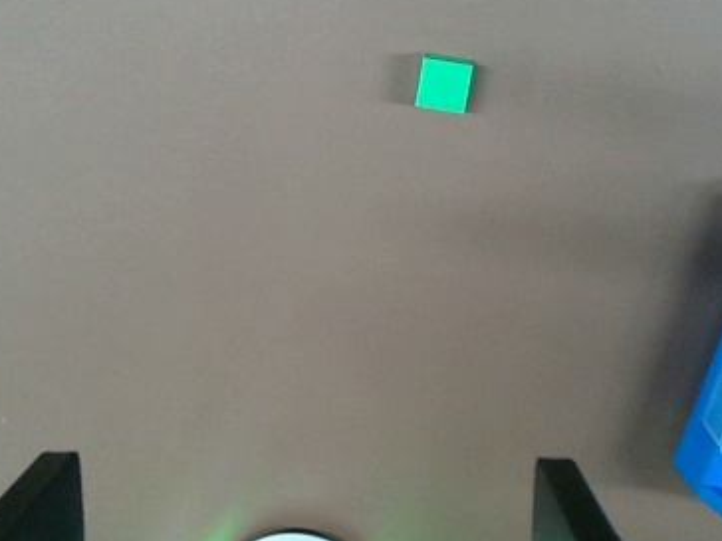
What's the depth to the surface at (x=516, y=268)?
61.1 centimeters
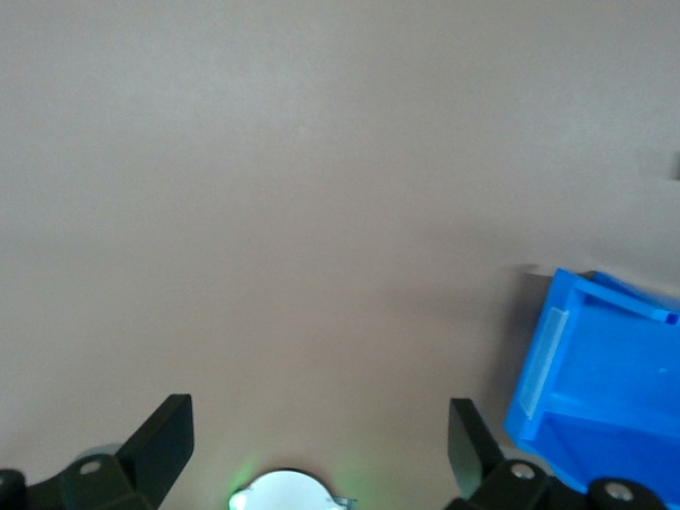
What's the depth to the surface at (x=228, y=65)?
55.5 centimeters
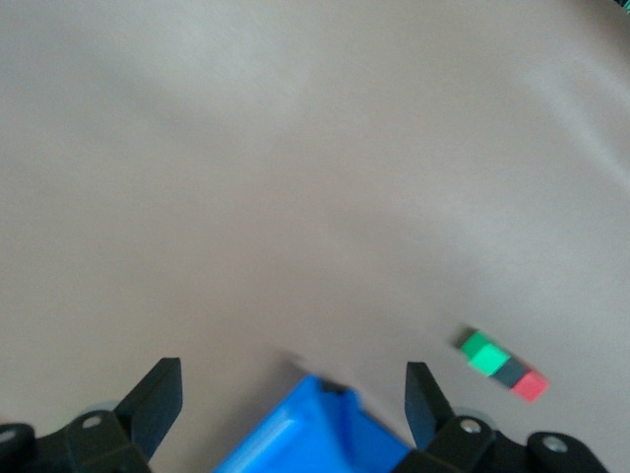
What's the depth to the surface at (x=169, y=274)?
49.3 centimeters
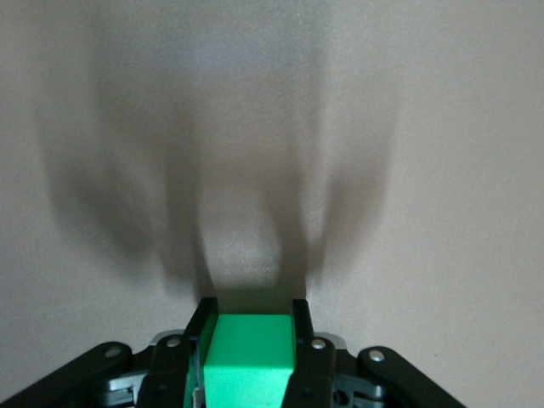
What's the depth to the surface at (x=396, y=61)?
12.7 centimeters
